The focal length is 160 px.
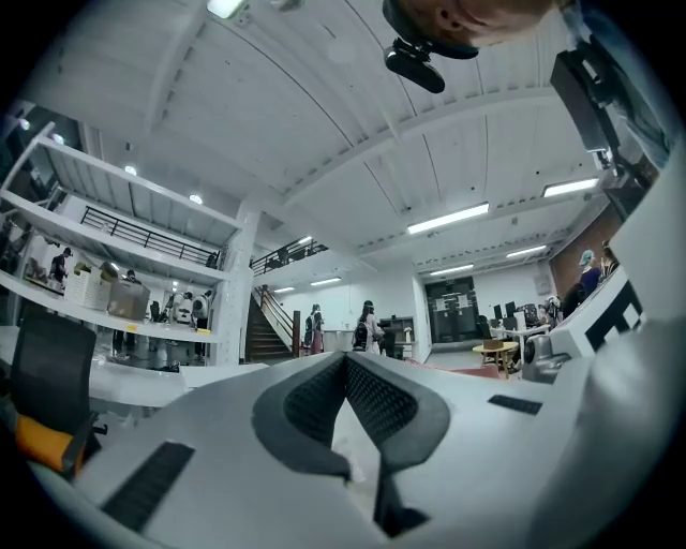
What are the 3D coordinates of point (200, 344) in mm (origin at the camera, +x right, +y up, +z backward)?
(-2741, -1354, -2384)

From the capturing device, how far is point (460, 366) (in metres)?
2.93

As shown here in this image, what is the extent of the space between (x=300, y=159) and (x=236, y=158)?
0.79 metres

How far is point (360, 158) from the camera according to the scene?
1.42 metres

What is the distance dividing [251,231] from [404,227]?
2.56 metres

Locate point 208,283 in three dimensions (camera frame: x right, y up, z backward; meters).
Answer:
(-1.189, -0.079, -1.190)

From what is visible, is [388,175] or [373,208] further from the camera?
[373,208]

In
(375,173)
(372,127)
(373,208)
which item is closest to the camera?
(372,127)

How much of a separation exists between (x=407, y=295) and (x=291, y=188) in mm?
3538

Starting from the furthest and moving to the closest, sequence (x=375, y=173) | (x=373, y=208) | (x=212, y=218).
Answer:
(x=373, y=208), (x=375, y=173), (x=212, y=218)

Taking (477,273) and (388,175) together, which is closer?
(388,175)

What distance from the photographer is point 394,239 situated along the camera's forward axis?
125.60 inches

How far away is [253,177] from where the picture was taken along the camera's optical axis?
5.807ft

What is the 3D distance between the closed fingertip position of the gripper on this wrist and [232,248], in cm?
142.8

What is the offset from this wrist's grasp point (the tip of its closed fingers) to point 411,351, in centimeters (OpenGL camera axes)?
(154.1, -169.1, -322.0)

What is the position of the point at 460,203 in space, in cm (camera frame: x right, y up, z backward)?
(188.2, 115.1, -214.1)

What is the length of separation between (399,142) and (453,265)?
402.6 cm

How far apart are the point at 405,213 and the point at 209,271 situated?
2.70 meters

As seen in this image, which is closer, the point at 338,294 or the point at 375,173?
the point at 375,173

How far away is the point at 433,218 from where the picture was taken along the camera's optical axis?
2.01m

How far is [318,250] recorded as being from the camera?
4.45m

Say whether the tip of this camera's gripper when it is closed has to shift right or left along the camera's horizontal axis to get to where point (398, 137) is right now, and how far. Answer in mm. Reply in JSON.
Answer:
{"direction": "right", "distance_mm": 488}

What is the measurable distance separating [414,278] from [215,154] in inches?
185.23

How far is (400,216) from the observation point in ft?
8.37

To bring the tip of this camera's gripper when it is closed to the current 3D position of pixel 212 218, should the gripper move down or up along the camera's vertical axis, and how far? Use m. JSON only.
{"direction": "up", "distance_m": 0.467}

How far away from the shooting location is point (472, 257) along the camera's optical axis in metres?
3.79

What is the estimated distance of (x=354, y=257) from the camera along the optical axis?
11.815 feet
